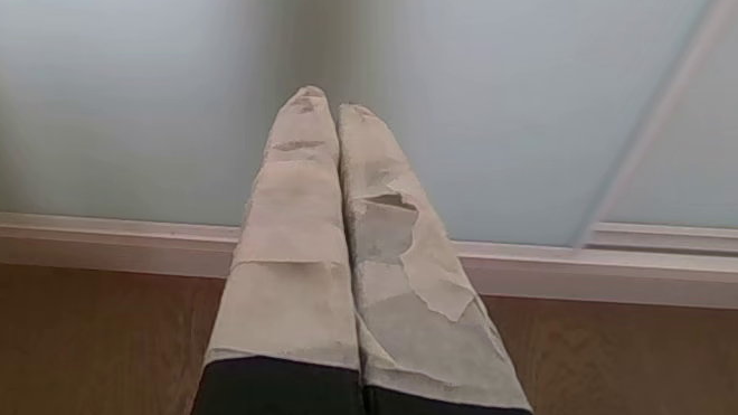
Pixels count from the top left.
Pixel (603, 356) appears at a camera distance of 884mm.
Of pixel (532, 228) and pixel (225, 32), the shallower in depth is pixel (225, 32).
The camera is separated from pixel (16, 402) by 723mm.
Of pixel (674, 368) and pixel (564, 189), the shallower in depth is pixel (564, 189).
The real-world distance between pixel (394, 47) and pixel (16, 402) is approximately 530mm.
